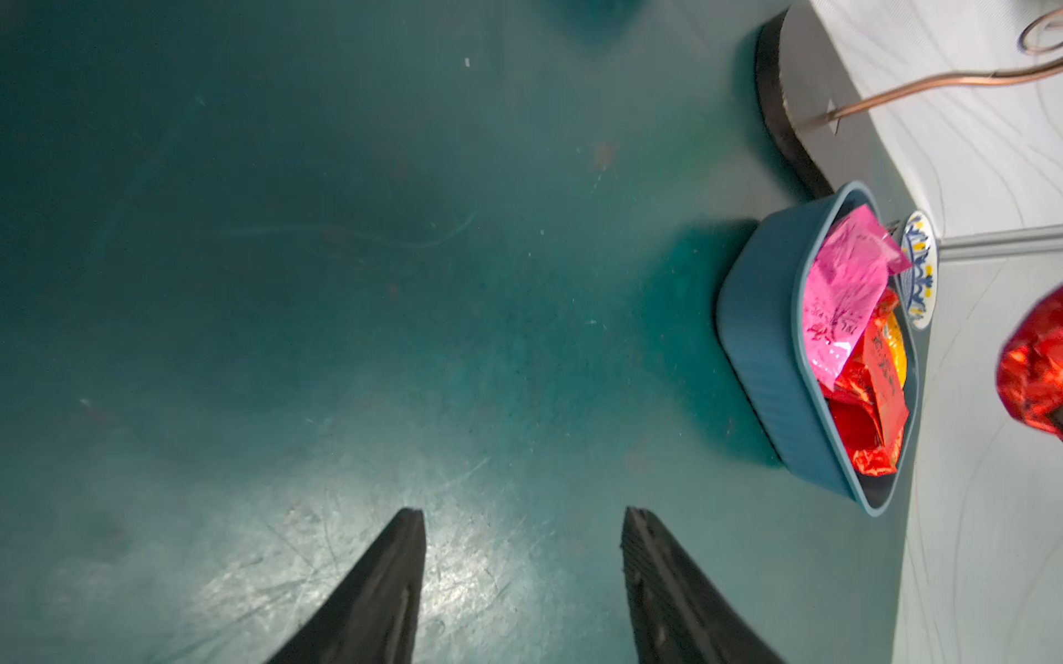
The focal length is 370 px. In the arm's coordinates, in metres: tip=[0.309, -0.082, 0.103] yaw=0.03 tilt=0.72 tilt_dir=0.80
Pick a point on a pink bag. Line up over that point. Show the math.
Pink bag: at (858, 259)
Spot straight below the gripper: (421, 440)
Offset right in the image ≈ 0.276 m
Offset up in the image ≈ 0.093 m
Image right, in the arm's axes = (cos(yaw), sin(yaw)) = (cos(0.03), sin(0.03)) = (1.000, 0.030)
Image up, in the arm's axes = (-sin(yaw), cos(yaw)) = (-0.030, 1.000)
Move = offset right * image right + offset up * image up = 0.276 * (1.000, 0.030) + 0.093 * (-0.030, 1.000) = (0.273, 0.101) m
New position = tip + move = (0.309, -0.082) + (0.273, 0.101) = (0.582, 0.019) m
Distance to move = sqrt(0.273^2 + 0.101^2) = 0.291 m
Lined up before moving (within 0.02 m)? 0.291 >= 0.02, so no
